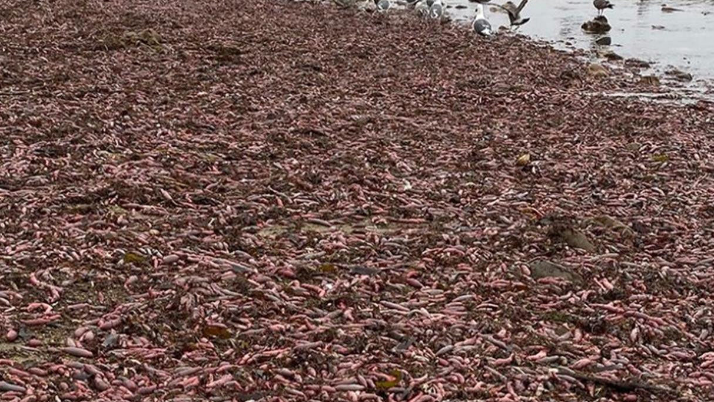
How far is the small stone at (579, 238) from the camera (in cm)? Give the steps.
Edge pixels: (558, 232), (595, 247)
Physical size ~ 30.5 cm
Size in the image = sqrt((595 - 558)**2 + (247 - 232)**2) = 40 px
Focal length ~ 880 px
Depth = focal length * physical size / size in the image = 880 * 30.5 / 40 = 671.0 cm
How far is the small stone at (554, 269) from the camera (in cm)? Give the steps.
Edge pixels: (529, 271), (579, 276)
Physical size ~ 35.6 cm
Size in the image = sqrt((579 - 529)**2 + (276 - 271)**2) = 50 px
Depth = focal length * physical size / size in the image = 880 * 35.6 / 50 = 626.6 cm
